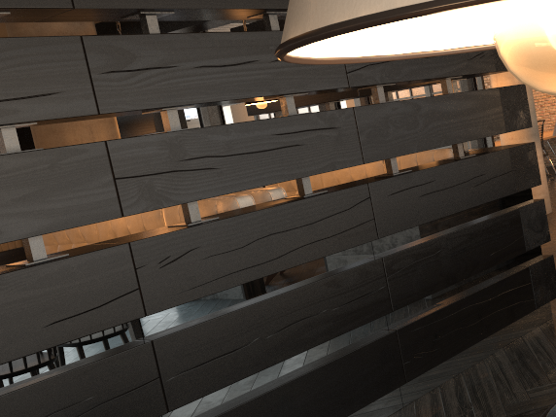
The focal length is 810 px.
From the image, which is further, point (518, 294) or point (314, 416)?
point (518, 294)

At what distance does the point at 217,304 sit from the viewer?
3.75 meters

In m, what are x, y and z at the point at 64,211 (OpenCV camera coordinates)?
(-0.69, 0.01, 3.35)

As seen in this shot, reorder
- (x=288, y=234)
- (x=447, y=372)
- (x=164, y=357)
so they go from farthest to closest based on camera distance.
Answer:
(x=447, y=372), (x=288, y=234), (x=164, y=357)

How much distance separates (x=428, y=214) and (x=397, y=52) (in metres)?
3.87

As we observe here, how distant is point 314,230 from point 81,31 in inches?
117

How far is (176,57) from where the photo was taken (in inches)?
143

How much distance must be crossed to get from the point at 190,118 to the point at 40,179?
13.4 m

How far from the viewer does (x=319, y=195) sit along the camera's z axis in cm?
403

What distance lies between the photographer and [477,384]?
14.4ft

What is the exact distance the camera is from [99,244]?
143 inches

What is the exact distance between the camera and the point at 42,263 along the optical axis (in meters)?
3.30

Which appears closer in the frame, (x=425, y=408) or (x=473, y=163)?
(x=425, y=408)

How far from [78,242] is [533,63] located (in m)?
4.94

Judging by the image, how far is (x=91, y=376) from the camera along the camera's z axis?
3.37 m

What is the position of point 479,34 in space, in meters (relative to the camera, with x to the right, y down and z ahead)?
(0.16, -0.15, 0.68)

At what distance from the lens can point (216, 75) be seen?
374 cm

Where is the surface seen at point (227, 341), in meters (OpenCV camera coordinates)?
(-0.18, 0.55, 3.70)

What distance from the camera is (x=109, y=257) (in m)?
3.43

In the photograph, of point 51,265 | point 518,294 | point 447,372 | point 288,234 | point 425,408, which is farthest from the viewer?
point 518,294

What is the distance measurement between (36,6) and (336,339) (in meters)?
1.88

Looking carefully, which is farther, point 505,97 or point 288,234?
point 505,97

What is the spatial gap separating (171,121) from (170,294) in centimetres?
71
